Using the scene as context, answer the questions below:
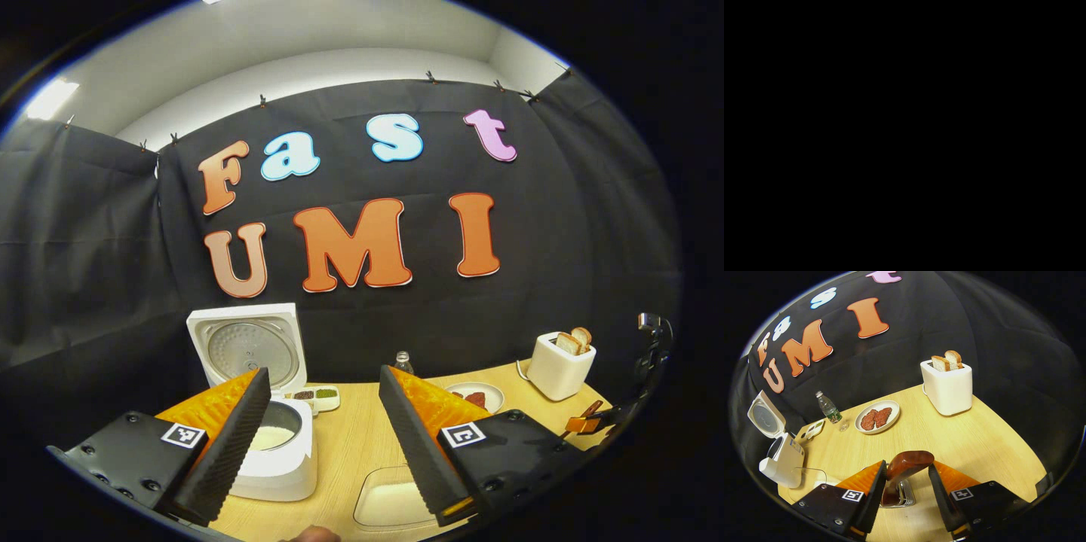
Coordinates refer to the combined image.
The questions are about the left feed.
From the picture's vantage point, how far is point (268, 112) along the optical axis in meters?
0.815

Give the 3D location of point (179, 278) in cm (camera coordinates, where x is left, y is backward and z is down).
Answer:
(90.3, -95.5, 4.3)

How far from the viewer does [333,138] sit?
77.8 centimetres

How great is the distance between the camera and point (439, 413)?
88mm

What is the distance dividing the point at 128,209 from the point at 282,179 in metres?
0.779

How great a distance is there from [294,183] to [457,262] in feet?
2.167

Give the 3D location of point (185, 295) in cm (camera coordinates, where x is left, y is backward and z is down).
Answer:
(87.4, -96.7, 13.6)

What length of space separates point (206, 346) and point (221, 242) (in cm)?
64.8

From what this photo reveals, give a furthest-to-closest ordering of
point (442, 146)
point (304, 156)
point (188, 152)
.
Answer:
1. point (188, 152)
2. point (304, 156)
3. point (442, 146)

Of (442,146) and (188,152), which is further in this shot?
(188,152)

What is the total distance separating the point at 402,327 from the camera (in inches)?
31.35

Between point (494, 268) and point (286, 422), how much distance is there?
31.44 inches

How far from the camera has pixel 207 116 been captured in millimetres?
877

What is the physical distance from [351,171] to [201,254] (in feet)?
2.700

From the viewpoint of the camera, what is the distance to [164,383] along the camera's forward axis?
2.204 ft

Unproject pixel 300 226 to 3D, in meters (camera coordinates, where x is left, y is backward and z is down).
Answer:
(0.214, -0.818, -0.182)

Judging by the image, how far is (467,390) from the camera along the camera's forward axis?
0.617 m

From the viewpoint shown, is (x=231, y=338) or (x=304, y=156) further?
(x=304, y=156)

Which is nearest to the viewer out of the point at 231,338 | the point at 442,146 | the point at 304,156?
the point at 231,338

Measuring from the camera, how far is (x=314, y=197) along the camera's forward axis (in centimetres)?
80.7

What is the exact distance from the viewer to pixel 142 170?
30.84 inches

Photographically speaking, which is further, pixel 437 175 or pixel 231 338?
pixel 437 175

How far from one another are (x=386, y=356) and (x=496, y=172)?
84.7 cm
